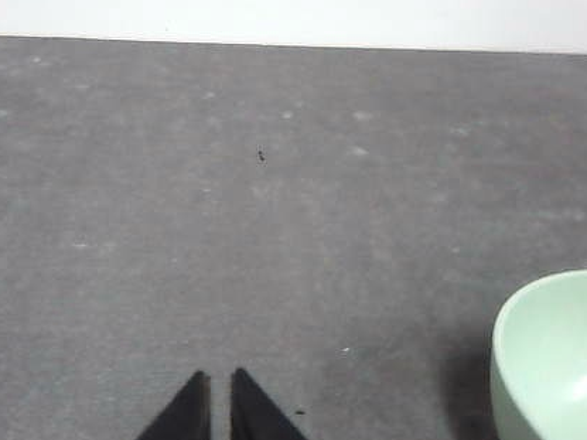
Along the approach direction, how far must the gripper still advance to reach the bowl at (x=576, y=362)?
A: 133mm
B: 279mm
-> A
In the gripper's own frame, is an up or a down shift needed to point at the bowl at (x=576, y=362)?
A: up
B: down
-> B
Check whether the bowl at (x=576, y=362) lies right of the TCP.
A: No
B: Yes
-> B
